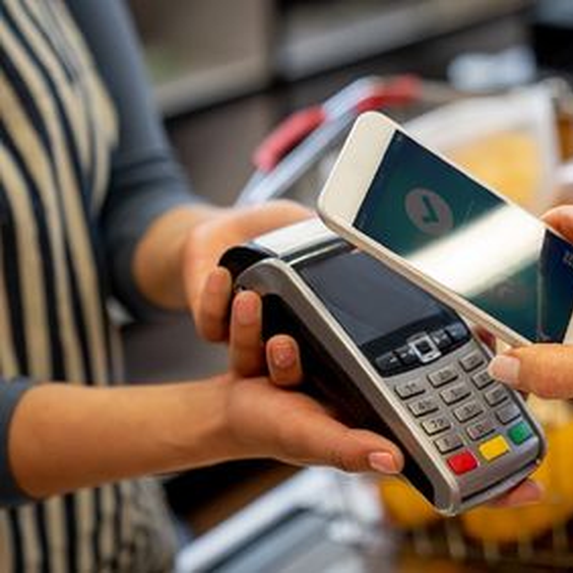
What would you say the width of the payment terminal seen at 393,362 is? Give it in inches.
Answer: about 2.6 inches
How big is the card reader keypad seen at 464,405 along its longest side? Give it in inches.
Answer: about 2.6 inches
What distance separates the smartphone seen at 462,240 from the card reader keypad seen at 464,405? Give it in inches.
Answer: about 2.9 inches
